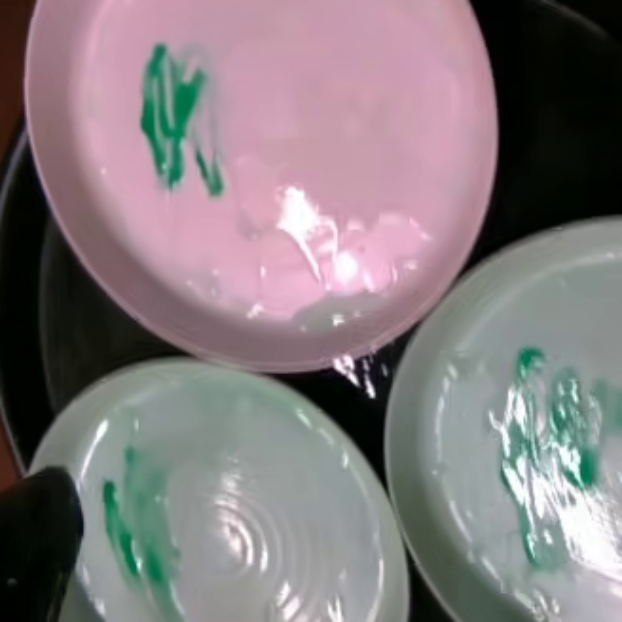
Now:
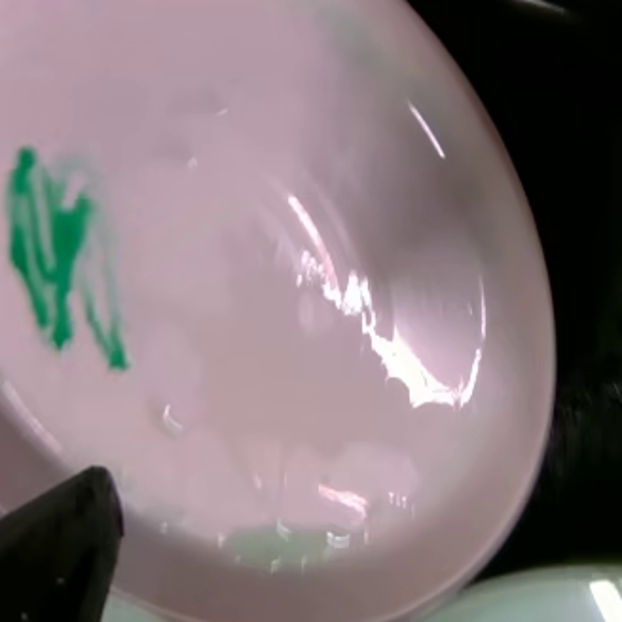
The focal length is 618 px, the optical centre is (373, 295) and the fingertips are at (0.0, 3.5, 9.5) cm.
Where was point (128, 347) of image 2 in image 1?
[225, 174]
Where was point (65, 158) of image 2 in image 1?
[188, 47]
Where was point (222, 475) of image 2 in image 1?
[290, 261]
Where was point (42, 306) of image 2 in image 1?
[162, 155]
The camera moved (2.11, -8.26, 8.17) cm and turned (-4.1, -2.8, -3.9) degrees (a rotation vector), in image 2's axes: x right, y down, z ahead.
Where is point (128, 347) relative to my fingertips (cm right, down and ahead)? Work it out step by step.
In image 1: (225, 174)
Lens distortion: small
Without the rotation = (225, 174) rotated by (4.1, 2.8, 3.9) degrees = (264, 120)
Shift in y = 120 - 347 = -227 px
Pixels from centre = 120 - 295 = -175 px
Depth = (focal length * move down - pixels from centre * move ahead) / shift = (618 * (-8.26) - (-175) * 8.17) / (-227) = (-5104.68 - (-1429.75)) / (-227) = -3674.93 / (-227) = 16.2 cm
Right of the camera = (x - centre x) * depth / focal length = (128 - 373) * 16.2 / 618 = -6.4 cm
Down from the camera = (y - centre y) * depth / focal length = (347 - 295) * 16.2 / 618 = 1.4 cm
From the fingertips = (right, down, depth) - fingertips = (-6.4, 1.4, 16.2) - (0.0, 3.5, 9.5) = (-6.4, -2.1, 6.7) cm
Would closing now pinch that exact spot? no
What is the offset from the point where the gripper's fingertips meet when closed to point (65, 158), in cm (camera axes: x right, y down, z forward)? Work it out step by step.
In image 1: (188, 47)
Lens distortion: small
Without the rotation = (188, 47) rotated by (4.1, 2.8, 3.9) degrees = (234, -14)
Shift in y = -14 - 158 = -172 px
Pixels from centre = -14 - 295 = -309 px
Depth = (focal length * move down - pixels from centre * move ahead) / shift = (618 * (-8.26) - (-309) * 8.17) / (-172) = (-5104.68 - (-2524.53)) / (-172) = -2580.15 / (-172) = 15.0 cm
Right of the camera = (x - centre x) * depth / focal length = (65 - 373) * 15.0 / 618 = -7.5 cm
Down from the camera = (y - centre y) * depth / focal length = (158 - 295) * 15.0 / 618 = -3.3 cm
From the fingertips = (right, down, depth) - fingertips = (-7.5, -3.3, 15.0) - (0.0, 3.5, 9.5) = (-7.5, -6.8, 5.5) cm
Would closing now pinch that exact spot? no
